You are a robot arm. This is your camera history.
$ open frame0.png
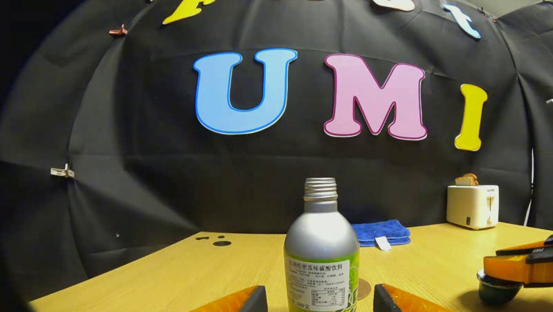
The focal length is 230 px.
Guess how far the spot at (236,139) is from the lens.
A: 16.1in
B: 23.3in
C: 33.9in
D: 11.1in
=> B
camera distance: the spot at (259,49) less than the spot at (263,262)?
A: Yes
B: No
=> B
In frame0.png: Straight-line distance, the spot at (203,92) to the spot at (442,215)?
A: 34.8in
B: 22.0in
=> A
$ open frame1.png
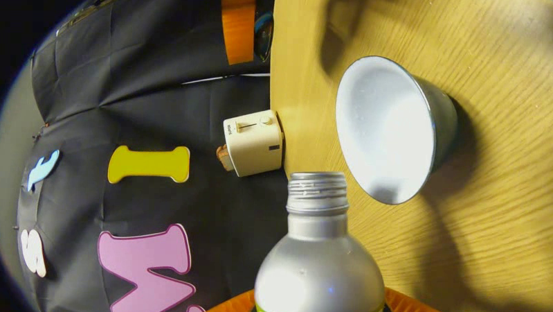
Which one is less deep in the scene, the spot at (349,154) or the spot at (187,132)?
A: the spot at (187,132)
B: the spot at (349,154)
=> B
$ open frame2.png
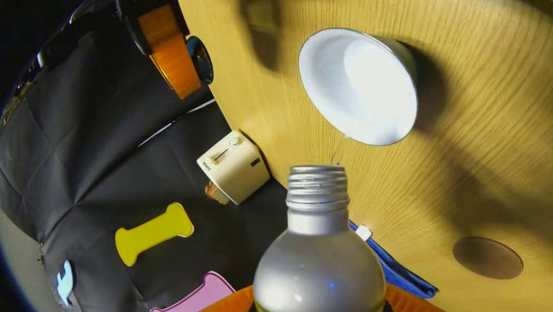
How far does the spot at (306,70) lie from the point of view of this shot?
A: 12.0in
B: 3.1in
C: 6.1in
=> C
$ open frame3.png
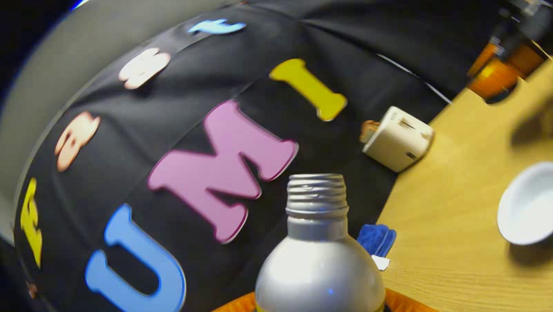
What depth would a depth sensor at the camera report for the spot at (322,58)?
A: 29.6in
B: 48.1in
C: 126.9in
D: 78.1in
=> A
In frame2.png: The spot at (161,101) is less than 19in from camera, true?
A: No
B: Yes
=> A
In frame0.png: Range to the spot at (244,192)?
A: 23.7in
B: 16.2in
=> A
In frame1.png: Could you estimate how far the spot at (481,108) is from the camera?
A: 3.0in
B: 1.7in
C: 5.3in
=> A
